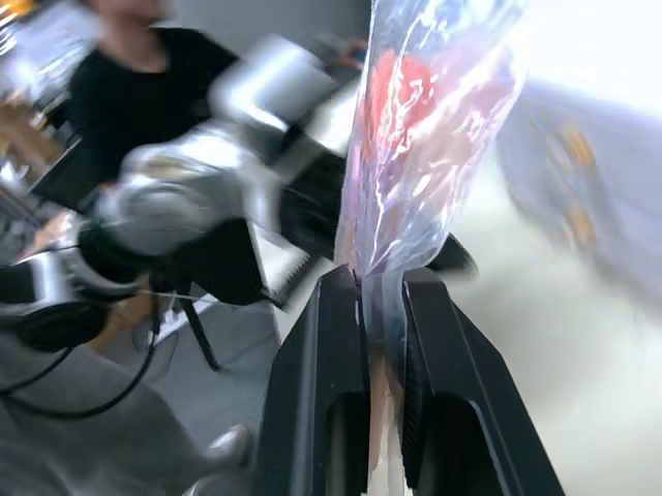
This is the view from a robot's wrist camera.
Of point (35, 334) and point (81, 80), the one nearer the lens is point (35, 334).
From the look of it, point (597, 132) is 6.9in from the camera.
Of point (604, 103) and point (575, 179), the camera is closer to point (604, 103).
Point (618, 292) is at a depth of 9.0in.
The picture puts point (527, 260) at a depth of 10.6in.
The direct distance between point (81, 80) and point (604, 103) works out to 40.2in.
